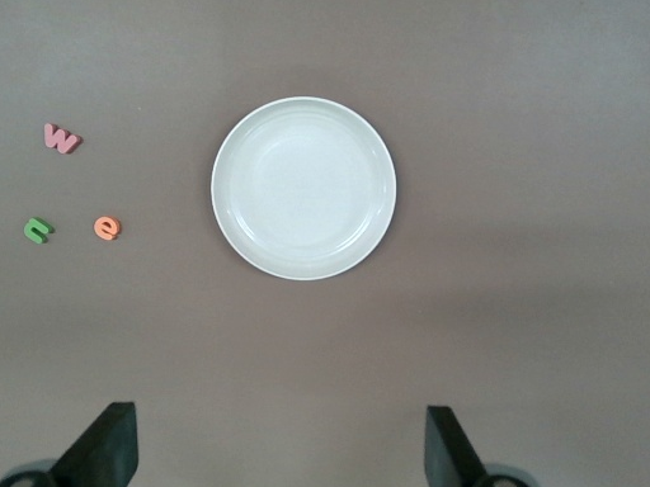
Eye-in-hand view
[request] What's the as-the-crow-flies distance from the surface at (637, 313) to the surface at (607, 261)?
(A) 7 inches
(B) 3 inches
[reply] B
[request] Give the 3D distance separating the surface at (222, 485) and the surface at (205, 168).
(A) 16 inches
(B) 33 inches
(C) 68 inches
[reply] A
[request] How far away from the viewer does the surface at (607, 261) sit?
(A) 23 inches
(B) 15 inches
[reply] A
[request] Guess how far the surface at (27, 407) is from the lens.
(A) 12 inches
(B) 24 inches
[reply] B
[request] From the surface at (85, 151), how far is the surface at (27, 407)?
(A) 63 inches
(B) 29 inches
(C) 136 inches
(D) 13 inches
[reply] D
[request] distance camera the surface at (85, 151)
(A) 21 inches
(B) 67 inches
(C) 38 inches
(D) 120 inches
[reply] A
